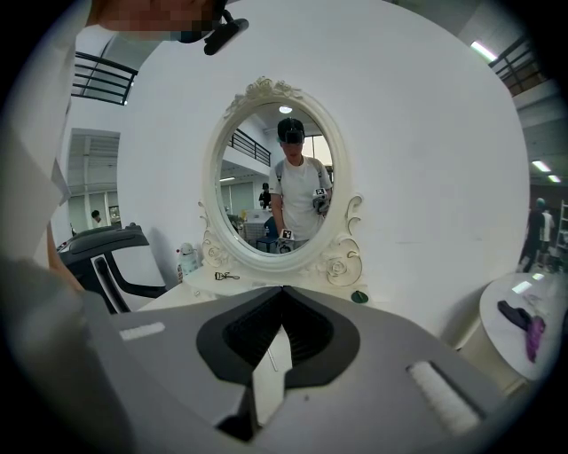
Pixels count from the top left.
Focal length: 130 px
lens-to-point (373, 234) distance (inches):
15.5
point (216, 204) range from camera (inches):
20.6
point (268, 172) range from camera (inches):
18.3
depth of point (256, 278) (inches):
20.1
